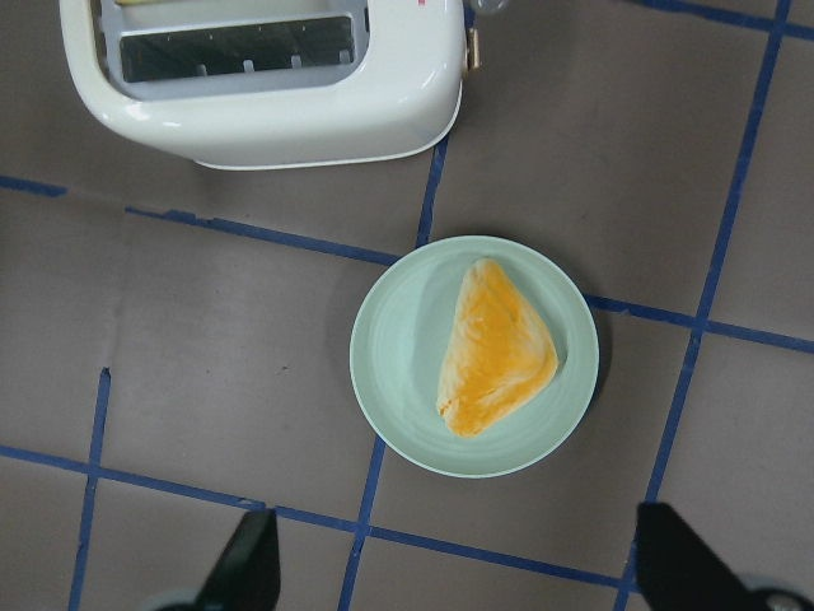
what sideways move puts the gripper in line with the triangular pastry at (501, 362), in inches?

2.2 in right, more or less.

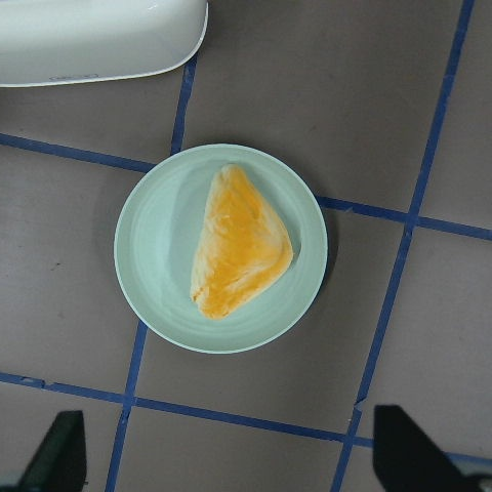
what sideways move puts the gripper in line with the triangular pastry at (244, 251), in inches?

1.4 in right, more or less.

